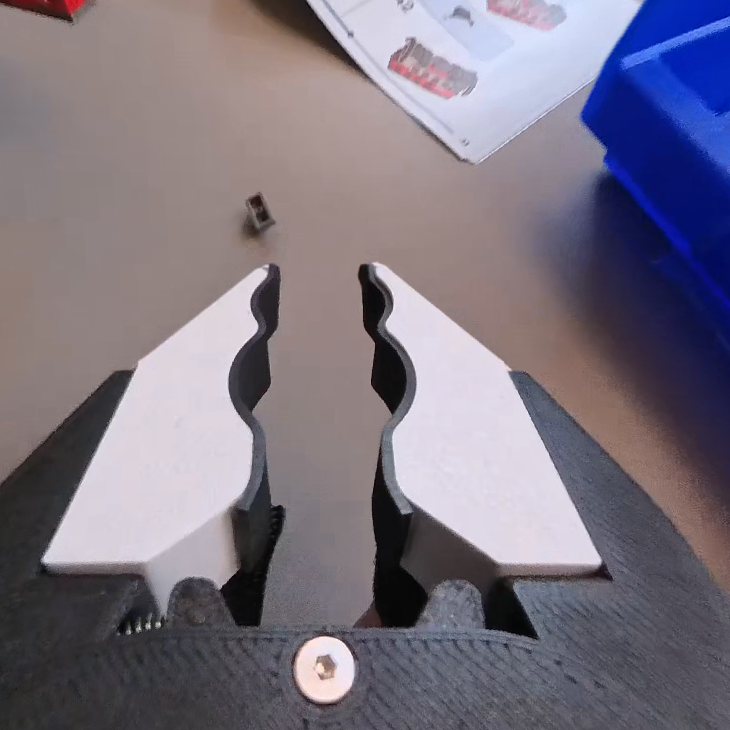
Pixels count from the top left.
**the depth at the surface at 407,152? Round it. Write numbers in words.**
Twenty-one centimetres

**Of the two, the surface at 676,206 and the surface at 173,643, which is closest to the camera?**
The surface at 173,643

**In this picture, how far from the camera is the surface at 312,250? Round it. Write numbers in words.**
Twenty centimetres

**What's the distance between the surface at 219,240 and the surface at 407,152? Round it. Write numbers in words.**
Nine centimetres

